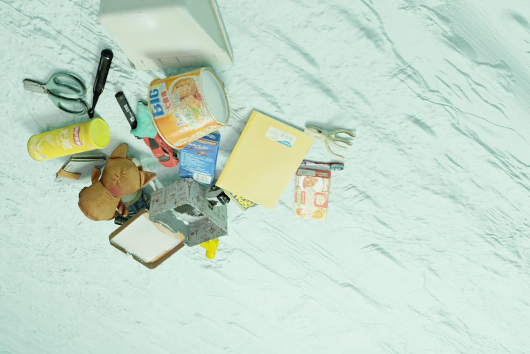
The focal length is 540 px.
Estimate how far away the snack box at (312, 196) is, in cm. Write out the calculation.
Edge pixels: (313, 169), (313, 219)
Physical size ≈ 11.6 cm
Apparent size = 219 − 169 = 50 px
Depth = focal length × physical size / apparent size = 540 × 11.6 / 50 = 125.3 cm
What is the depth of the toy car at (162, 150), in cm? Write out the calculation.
Edge pixels: (148, 137), (170, 167)
Physical size ≈ 8.8 cm
Apparent size = √((170 − 148)² + (167 − 137)²) = 37 px
Depth = focal length × physical size / apparent size = 540 × 8.8 / 37 = 128.4 cm
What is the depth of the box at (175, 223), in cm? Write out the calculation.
Edge pixels: (109, 235), (226, 235)
Physical size ≈ 29.4 cm
Apparent size = 226 − 109 = 117 px
Depth = focal length × physical size / apparent size = 540 × 29.4 / 117 = 135.7 cm
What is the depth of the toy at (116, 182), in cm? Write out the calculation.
Edge pixels: (127, 145), (80, 209)
Physical size ≈ 19.6 cm
Apparent size = √((127 − 80)² + (209 − 145)²) = 79 px
Depth = focal length × physical size / apparent size = 540 × 19.6 / 79 = 134.0 cm
